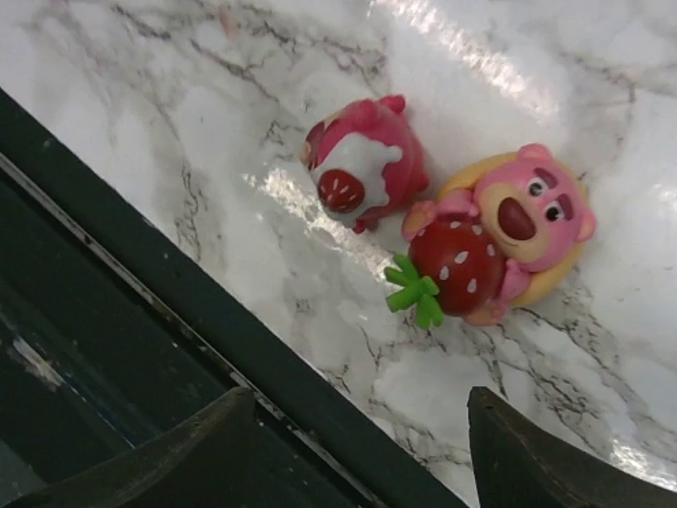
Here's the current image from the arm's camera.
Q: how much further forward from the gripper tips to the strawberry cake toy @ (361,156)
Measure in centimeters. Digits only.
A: 5.5
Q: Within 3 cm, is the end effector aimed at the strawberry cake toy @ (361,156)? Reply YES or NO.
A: NO
